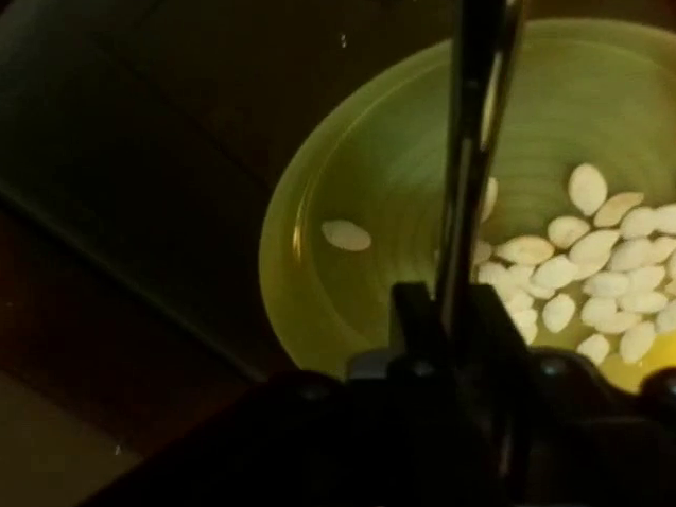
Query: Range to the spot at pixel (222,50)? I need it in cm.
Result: 33.4
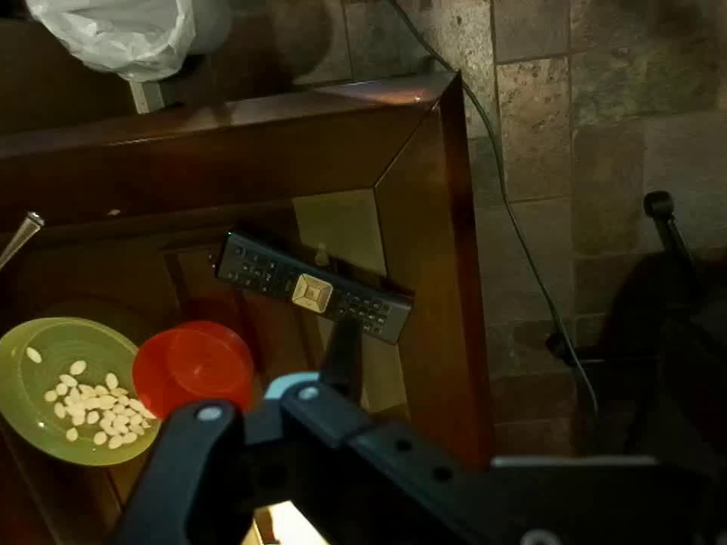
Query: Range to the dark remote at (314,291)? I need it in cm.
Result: 53.1
